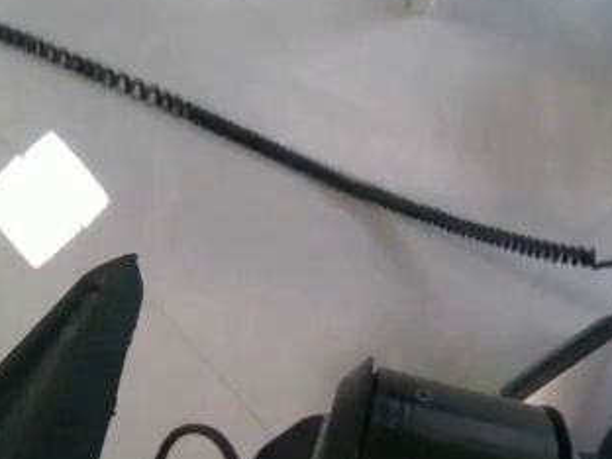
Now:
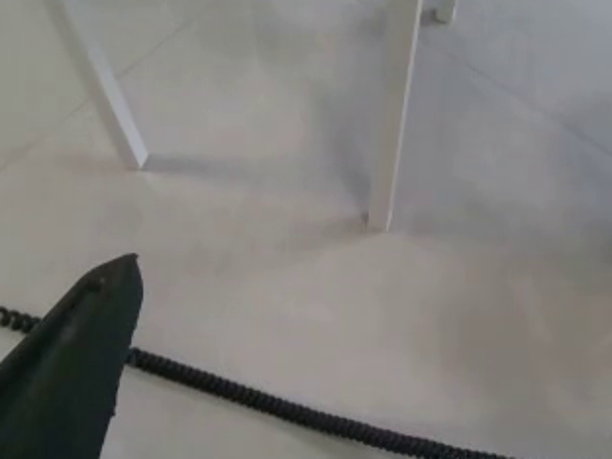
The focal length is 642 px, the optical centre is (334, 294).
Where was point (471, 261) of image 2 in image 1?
[502, 53]
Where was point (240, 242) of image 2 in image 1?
[286, 8]
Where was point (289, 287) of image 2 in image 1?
[330, 59]
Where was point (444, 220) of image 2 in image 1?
[483, 9]
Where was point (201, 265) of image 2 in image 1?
[248, 28]
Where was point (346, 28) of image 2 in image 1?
out of view
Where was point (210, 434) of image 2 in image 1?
[251, 186]
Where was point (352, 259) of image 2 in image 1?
[391, 38]
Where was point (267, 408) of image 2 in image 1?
[302, 169]
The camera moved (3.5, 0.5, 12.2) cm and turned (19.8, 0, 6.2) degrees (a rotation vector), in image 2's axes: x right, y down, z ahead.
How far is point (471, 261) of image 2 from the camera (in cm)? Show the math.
In image 1: (502, 53)
Lens distortion: small
Without the rotation = (502, 53) rotated by (-19.8, 0, -6.2) degrees = (477, 270)
Parallax in y = 270 - 261 = 9 px, too small to triangulate
Depth ≈ 85.1 cm
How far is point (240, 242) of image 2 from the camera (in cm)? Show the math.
In image 1: (286, 8)
Lens distortion: small
Without the rotation = (286, 8) rotated by (-19.8, 0, -6.2) degrees = (273, 252)
Parallax in x = 273 - 240 = 33 px
Pixels from centre = 273 - 334 = -61 px
Depth = (focal length * move right - pixels from centre * move ahead) / parallax = (642 * 3.5 - (-61) * 12.2) / 33 = (2247 - (-744.2)) / 33 = 2991.2 / 33 = 90.6 cm
